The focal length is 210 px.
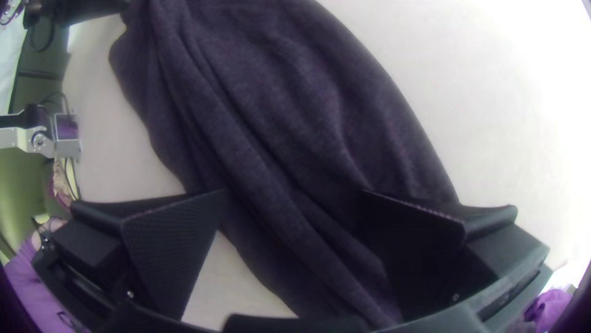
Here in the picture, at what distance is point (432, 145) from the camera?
0.120 metres

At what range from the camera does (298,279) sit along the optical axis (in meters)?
0.116

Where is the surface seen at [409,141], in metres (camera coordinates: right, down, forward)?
(0.068, 0.000, 0.113)

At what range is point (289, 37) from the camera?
5.00 inches

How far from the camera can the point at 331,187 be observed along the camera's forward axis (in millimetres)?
109

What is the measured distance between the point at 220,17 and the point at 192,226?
0.150 m

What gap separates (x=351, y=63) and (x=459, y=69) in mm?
84

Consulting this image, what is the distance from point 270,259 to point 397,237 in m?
0.086

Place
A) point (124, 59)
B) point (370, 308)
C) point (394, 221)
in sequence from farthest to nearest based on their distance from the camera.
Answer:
point (124, 59) > point (370, 308) > point (394, 221)

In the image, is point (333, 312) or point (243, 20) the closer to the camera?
point (333, 312)

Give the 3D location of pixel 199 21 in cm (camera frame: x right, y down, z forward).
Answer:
(-7.8, -9.7, 14.0)

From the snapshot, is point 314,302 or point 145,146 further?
point 145,146

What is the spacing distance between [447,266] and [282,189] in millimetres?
88

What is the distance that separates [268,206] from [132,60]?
0.191 meters

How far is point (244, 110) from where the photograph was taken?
0.117 meters

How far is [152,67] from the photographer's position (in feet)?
0.446

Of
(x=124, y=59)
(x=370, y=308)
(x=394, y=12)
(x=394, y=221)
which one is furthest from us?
(x=124, y=59)

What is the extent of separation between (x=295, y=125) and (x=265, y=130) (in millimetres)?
17

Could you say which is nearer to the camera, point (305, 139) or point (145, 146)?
point (305, 139)

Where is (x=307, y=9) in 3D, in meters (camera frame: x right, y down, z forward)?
(0.008, -0.089, 0.123)

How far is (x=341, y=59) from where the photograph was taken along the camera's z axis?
0.118 metres

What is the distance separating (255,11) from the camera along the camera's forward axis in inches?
5.24

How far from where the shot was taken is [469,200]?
11.4 centimetres
